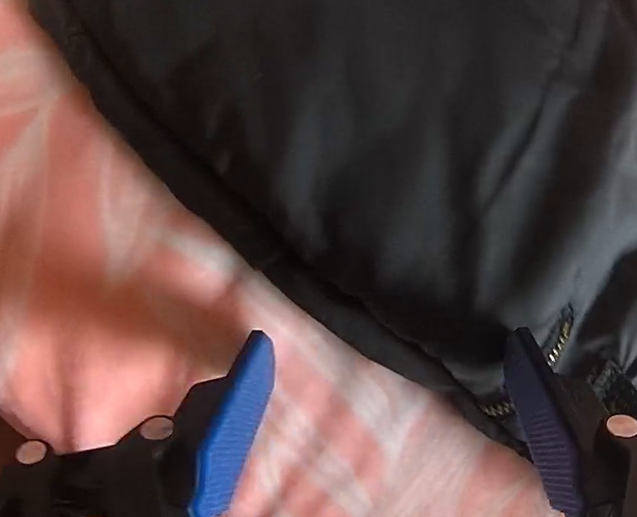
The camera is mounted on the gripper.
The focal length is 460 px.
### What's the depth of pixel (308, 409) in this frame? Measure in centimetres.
About 13.3 cm from the camera.

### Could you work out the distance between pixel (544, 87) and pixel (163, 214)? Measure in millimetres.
approx 126 mm

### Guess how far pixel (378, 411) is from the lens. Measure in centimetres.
The camera is 13.9 cm from pixel (378, 411).

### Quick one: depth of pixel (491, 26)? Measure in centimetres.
Roughly 12.7 cm.

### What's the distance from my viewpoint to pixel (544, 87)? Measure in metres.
Somewhere near 0.132 m.

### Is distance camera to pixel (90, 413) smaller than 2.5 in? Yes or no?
No.

